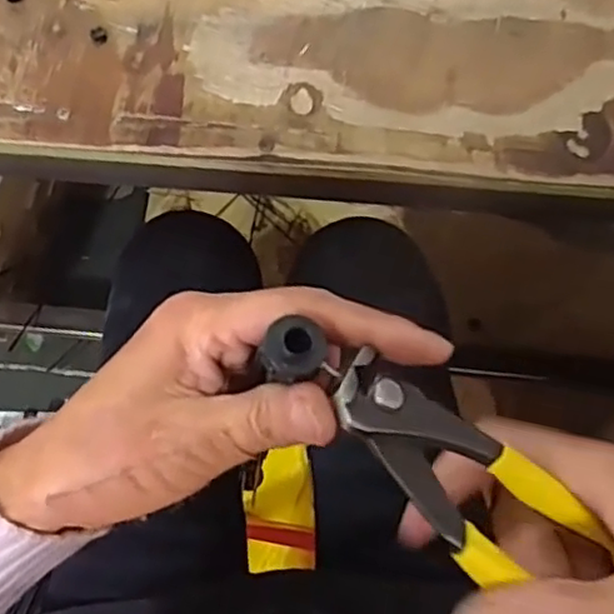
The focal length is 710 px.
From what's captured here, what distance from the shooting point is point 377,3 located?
44.5 centimetres

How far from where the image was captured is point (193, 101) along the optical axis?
16.79 inches

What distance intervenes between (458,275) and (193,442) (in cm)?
86.0

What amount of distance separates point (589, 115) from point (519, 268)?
0.634m

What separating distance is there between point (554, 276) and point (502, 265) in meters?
0.078

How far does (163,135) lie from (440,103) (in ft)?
0.556

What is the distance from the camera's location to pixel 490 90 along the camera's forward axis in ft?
1.408

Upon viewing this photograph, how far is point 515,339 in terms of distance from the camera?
1080 mm

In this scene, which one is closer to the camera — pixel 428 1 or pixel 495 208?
pixel 428 1

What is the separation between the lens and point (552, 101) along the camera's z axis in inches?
16.72

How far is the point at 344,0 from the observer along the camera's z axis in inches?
17.55

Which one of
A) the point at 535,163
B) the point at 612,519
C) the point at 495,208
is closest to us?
the point at 612,519

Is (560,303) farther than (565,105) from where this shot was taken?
Yes

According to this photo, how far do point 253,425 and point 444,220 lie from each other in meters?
0.823

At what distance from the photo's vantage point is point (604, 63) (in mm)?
433

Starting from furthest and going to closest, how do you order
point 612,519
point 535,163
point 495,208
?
1. point 495,208
2. point 535,163
3. point 612,519

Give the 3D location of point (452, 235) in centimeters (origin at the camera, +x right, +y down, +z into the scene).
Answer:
(20.7, -10.3, 101.7)

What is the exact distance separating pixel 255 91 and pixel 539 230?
0.686 m

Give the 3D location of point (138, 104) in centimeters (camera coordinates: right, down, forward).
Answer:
(-10.4, -12.5, 42.7)

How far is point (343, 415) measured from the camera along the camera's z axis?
0.209 meters

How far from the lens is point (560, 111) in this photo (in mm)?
422

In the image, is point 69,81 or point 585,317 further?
point 585,317

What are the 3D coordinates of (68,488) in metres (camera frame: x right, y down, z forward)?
(-0.079, 0.060, 0.238)
